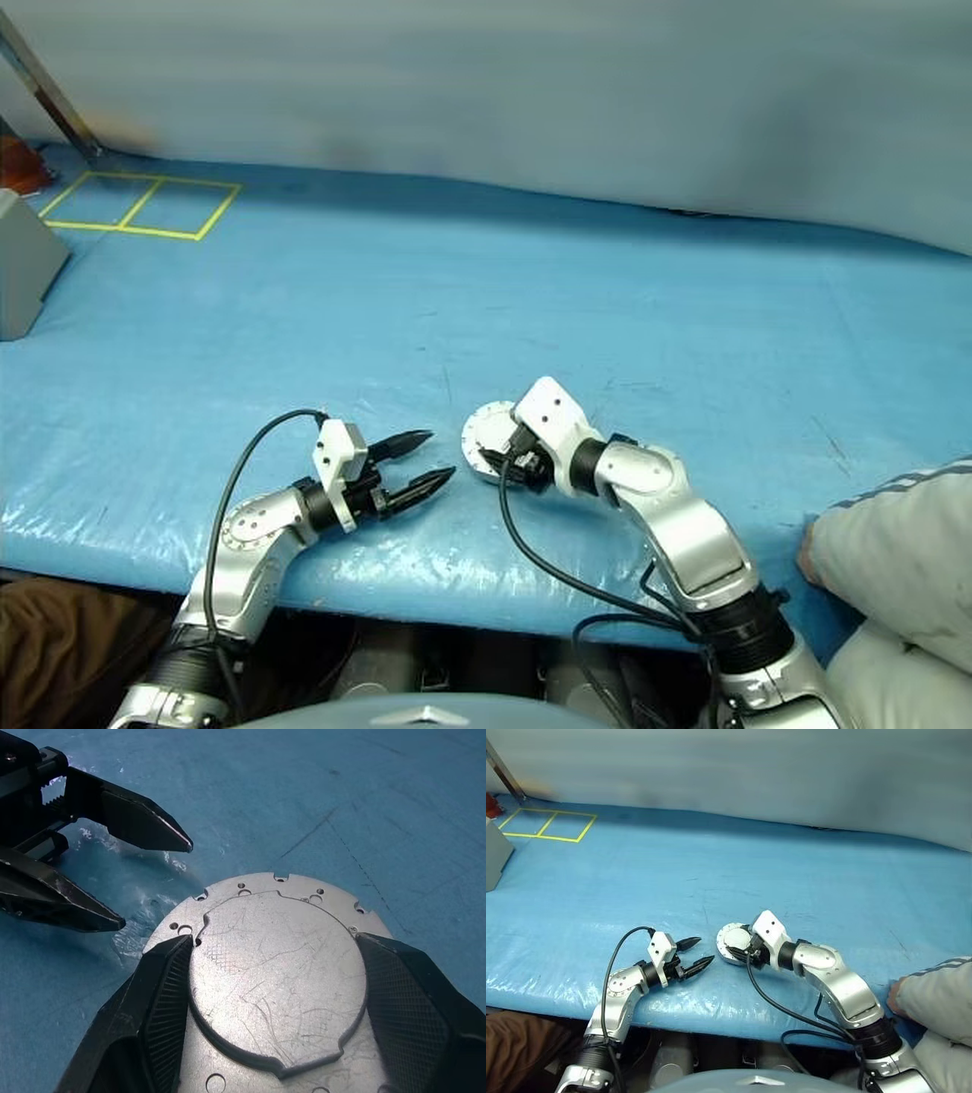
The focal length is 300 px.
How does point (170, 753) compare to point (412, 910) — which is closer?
point (412, 910)

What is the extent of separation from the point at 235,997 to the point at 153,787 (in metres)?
0.186

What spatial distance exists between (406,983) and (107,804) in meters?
0.160

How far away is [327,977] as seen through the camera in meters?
0.094

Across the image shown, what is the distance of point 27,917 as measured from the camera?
0.384ft

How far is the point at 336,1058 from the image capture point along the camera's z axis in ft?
0.268

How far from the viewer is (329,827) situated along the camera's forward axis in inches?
7.98

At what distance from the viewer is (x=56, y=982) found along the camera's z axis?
5.38 inches

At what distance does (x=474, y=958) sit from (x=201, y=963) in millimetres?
146

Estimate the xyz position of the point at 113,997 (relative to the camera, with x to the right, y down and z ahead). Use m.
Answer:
(-0.029, 0.019, 0.069)

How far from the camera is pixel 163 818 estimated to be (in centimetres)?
15.2

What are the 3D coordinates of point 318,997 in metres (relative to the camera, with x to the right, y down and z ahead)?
(0.023, 0.025, 0.090)

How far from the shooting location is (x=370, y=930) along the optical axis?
11.0 centimetres

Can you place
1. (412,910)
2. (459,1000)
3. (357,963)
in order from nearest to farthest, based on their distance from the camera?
(459,1000)
(357,963)
(412,910)

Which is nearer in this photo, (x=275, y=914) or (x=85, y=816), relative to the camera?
(x=275, y=914)

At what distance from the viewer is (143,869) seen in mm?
181

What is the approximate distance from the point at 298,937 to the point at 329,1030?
0.104 feet

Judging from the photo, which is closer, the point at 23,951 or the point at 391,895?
the point at 23,951

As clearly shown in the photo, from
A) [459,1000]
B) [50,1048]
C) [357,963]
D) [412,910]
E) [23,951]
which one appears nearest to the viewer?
[459,1000]

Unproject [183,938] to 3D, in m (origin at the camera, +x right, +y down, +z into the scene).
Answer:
(-0.019, 0.008, 0.101)

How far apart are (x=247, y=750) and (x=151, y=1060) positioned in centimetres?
24.9

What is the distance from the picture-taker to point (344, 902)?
0.385 feet

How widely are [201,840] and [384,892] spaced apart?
0.385ft
